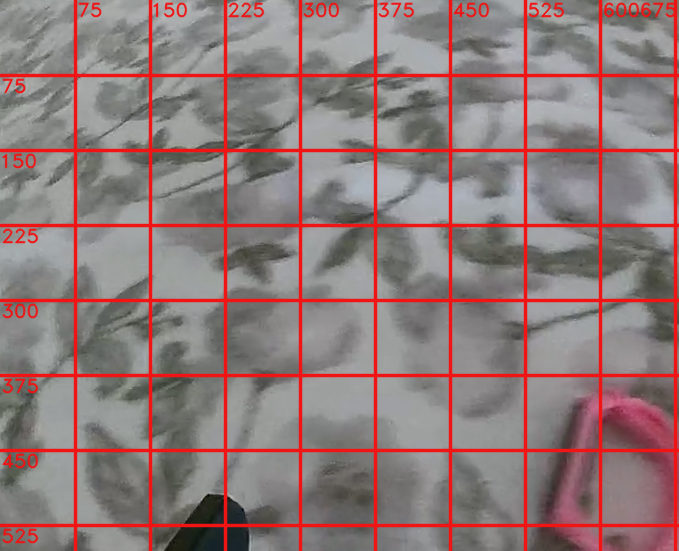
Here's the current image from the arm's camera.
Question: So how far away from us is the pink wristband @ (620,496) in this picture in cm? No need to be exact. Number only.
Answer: 17

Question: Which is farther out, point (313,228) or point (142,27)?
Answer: point (142,27)

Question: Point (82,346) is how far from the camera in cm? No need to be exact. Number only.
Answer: 25

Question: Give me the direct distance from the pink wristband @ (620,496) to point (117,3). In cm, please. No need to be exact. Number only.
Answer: 54

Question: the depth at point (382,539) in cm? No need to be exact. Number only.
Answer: 18

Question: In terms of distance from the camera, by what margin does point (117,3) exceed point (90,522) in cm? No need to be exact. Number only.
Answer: 26

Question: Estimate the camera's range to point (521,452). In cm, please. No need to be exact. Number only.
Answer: 19

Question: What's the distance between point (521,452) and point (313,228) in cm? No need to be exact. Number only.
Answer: 14

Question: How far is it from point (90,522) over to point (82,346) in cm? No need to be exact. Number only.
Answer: 8

